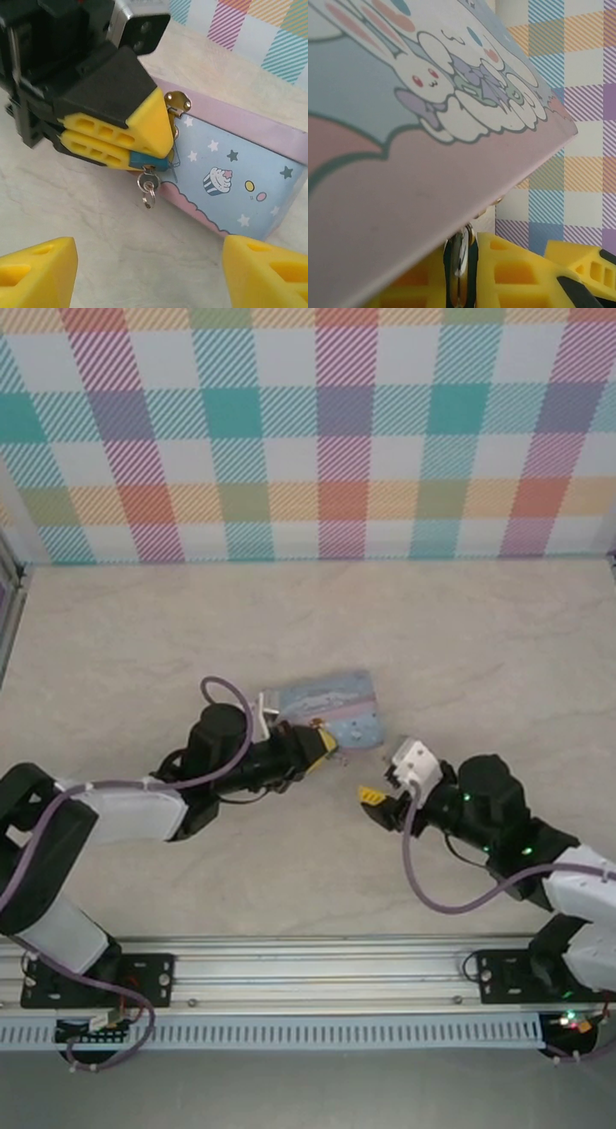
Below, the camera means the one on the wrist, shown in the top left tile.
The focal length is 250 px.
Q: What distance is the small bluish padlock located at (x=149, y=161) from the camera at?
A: 0.155 meters
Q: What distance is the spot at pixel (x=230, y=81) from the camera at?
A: 0.499 meters
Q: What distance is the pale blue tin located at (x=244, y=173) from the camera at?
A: 0.149 meters
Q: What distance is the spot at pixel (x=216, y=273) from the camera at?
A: 0.231 meters
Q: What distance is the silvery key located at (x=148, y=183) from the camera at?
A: 0.154 meters
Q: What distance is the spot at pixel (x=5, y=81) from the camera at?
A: 0.137 meters
